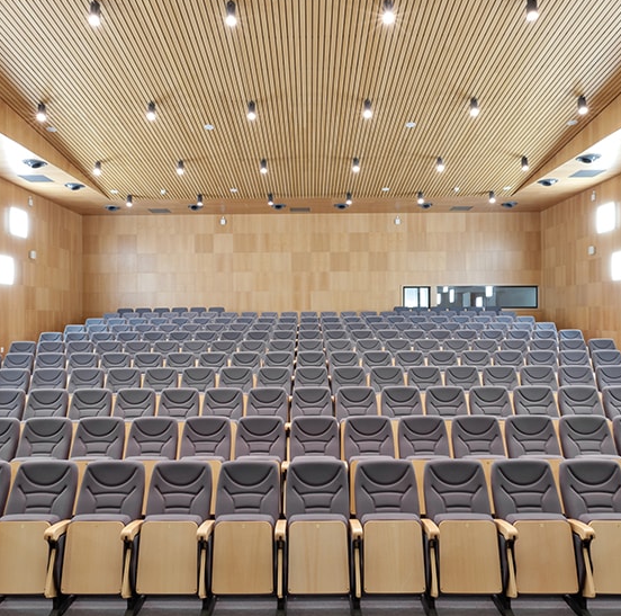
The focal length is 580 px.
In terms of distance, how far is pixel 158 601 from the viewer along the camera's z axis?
366cm

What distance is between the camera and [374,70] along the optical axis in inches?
327

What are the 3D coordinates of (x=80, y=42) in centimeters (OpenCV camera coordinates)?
(-299, -345, 750)

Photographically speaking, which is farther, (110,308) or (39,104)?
(110,308)

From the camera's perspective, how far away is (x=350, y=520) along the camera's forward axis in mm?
3668

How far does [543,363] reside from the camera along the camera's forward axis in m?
8.00

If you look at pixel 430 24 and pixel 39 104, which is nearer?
pixel 430 24

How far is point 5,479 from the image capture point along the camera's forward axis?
3955mm

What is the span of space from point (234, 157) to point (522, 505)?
935cm

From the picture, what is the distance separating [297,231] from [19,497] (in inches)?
506

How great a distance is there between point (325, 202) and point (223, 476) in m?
11.6

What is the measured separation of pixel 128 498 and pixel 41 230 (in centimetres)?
1140

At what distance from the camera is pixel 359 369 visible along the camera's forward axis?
22.9 ft

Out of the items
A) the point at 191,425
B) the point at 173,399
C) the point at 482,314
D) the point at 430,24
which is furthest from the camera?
the point at 482,314

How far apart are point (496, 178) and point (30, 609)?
467 inches

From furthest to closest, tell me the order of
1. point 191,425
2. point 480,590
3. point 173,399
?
point 173,399
point 191,425
point 480,590

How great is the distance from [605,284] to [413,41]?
751cm

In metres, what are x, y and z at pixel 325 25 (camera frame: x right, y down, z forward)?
(0.19, -3.58, 7.28)

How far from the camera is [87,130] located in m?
10.1

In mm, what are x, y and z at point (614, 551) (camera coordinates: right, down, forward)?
(1848, 1475, 3481)

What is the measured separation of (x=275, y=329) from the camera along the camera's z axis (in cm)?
1171

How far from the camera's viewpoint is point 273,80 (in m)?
8.57

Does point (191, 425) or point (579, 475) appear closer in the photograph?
point (579, 475)
